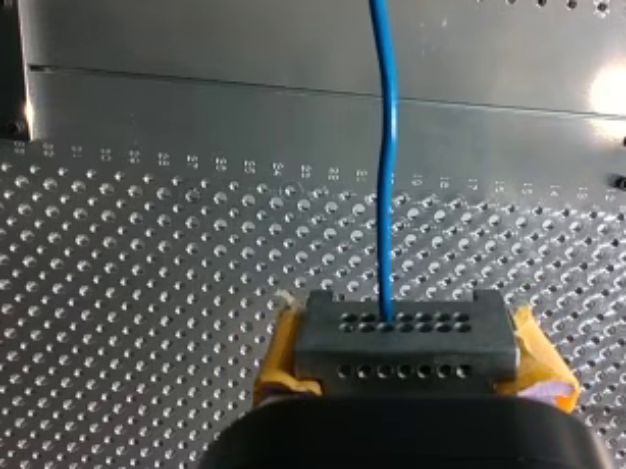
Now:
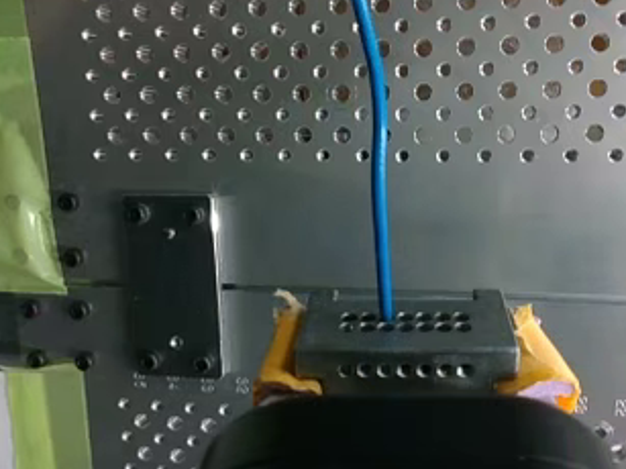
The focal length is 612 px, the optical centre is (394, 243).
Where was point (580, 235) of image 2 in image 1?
[304, 41]
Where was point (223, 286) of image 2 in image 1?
[30, 66]
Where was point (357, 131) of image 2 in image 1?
out of view
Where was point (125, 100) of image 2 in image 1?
out of view
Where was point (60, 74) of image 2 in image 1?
out of view
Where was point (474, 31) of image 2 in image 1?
out of view
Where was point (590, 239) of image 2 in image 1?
[311, 44]
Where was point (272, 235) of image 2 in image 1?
[69, 25]
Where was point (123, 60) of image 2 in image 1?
out of view
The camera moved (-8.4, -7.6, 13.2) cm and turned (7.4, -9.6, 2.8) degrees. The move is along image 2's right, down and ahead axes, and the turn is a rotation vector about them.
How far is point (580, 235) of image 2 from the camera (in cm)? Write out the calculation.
In image 1: (304, 41)
Lens distortion: small
Corrected for the turn = (304, 41) rotated by (-7.4, 9.6, -2.8) degrees = (401, 129)
Shift in x = 401 - 580 = -179 px
Pixels from centre = 401 - 394 = 7 px
Depth = (focal length · move right - pixels from centre · move ahead) / shift = (612 · (-8.4) - 7 · 13.2) / (-179) = (-5140.8 - 92.4) / (-179) = -5233.2 / (-179) = 29.2 cm
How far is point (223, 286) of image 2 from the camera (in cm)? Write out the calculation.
In image 1: (30, 66)
Lens distortion: small
Corrected for the turn = (30, 66) rotated by (-7.4, 9.6, -2.8) degrees = (159, 173)
Shift in y = 173 - 286 = -113 px
Pixels from centre = 173 - 243 = -70 px
Depth = (focal length · move down - pixels from centre · move ahead) / shift = (612 · (-7.6) - (-70) · 13.2) / (-113) = (-4651.2 - (-924)) / (-113) = -3727.2 / (-113) = 33.0 cm
